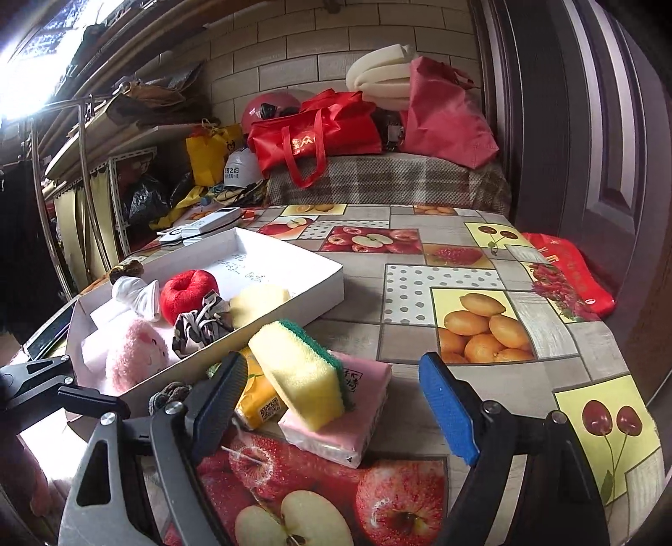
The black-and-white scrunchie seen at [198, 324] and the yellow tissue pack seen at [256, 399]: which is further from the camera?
the black-and-white scrunchie

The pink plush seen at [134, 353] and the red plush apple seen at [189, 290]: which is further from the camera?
the red plush apple

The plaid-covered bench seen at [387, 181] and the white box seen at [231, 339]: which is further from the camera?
the plaid-covered bench

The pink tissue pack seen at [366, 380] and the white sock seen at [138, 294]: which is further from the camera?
the white sock

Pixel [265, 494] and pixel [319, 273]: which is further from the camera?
pixel [319, 273]

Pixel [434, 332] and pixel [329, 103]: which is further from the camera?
pixel [329, 103]

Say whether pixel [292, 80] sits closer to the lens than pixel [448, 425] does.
no

